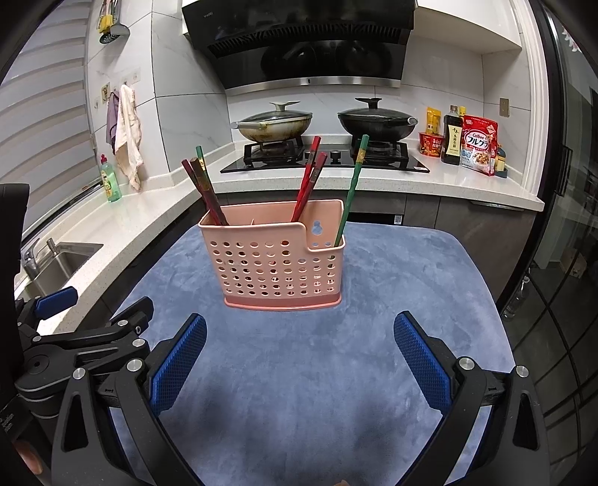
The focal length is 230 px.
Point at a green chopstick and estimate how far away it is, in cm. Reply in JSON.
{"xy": [366, 137], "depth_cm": 26.3}
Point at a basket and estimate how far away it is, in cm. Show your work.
Position in the image: (271, 264)
Opposite edges: (211, 259), (342, 253)
Apparent size = √((342 − 211)² + (259 − 253)²) = 131 px
Actual size ≈ 17.7 cm
Depth = focal length × actual size ÷ apparent size = 230 × 17.7 ÷ 131 = 31.1 cm
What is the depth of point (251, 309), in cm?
34.3
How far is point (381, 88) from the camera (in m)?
0.898
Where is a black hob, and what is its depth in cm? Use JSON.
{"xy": [289, 154], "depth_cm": 88.2}
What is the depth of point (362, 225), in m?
0.530
